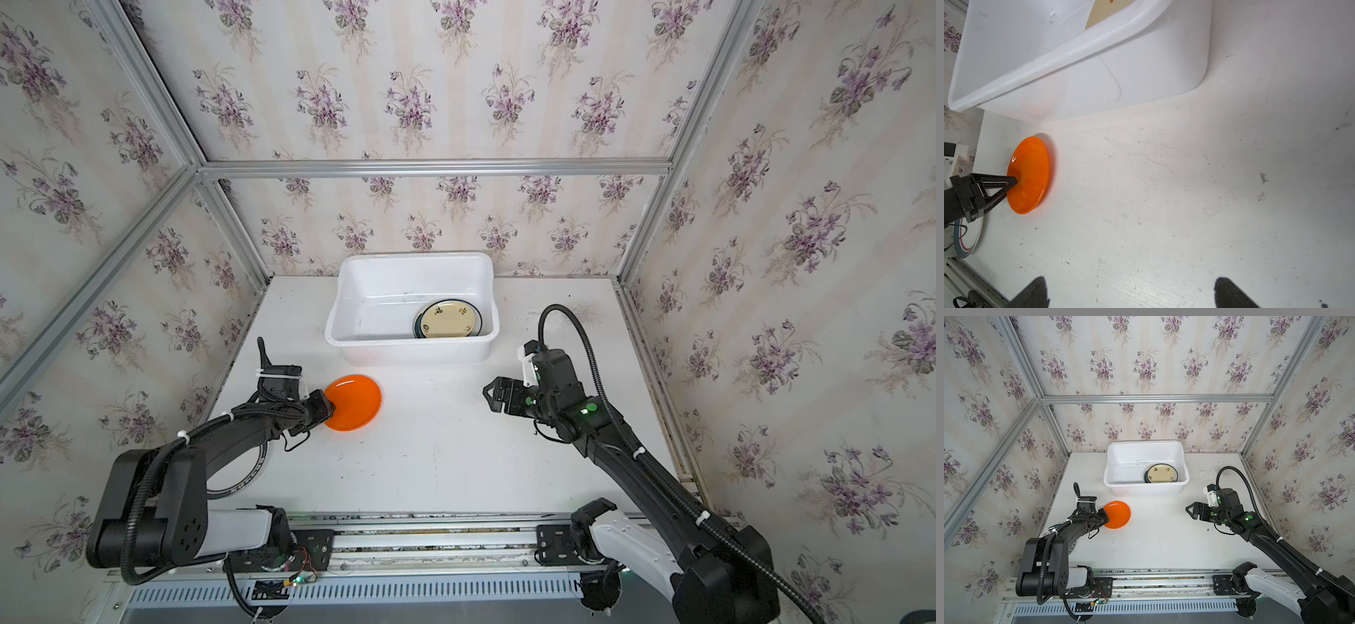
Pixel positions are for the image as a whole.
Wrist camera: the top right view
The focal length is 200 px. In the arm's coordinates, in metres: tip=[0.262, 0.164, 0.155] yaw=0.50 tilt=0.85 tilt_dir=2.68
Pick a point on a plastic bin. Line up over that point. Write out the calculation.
Plastic bin: at (1057, 63)
Going straight down, the gripper lands at: (1204, 248)
Gap right in the image ≈ -0.080 m
Gap up in the image ≈ 0.156 m
Image right, in the arm's axes = (cos(yaw), sin(yaw)) = (cos(0.50), sin(0.50)) = (0.878, 0.479)
Image up, in the arm's axes = (-sin(yaw), cos(yaw)) = (-0.479, 0.878)
Move = gap right × image right + gap up × image up = -0.080 × (0.878, 0.479) + 0.156 × (-0.479, 0.878) = (-0.145, 0.099) m
Goal = tip + move = (0.262, 0.164) + (-0.145, 0.099) = (0.117, 0.263) m
Distance to move = √((-0.145)² + 0.099²) = 0.176 m
Lined up before moving (within 0.02 m)? 0.176 ≥ 0.02, so no
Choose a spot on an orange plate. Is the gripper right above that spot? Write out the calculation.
Orange plate: at (1030, 176)
Going straight down, the gripper lands at: (1204, 248)
Gap right in the image ≈ -0.352 m
Gap up in the image ≈ 0.113 m
Image right, in the arm's axes = (cos(yaw), sin(yaw)) = (cos(0.50), sin(0.50)) = (0.878, 0.479)
Image up, in the arm's axes = (-sin(yaw), cos(yaw)) = (-0.479, 0.878)
Move = gap right × image right + gap up × image up = -0.352 × (0.878, 0.479) + 0.113 × (-0.479, 0.878) = (-0.363, -0.069) m
Goal = tip + move = (0.262, 0.164) + (-0.363, -0.069) = (-0.101, 0.095) m
Distance to move = √((-0.363)² + (-0.069)²) = 0.369 m
Lined up (within 0.02 m)? 0.369 ≥ 0.02, so no
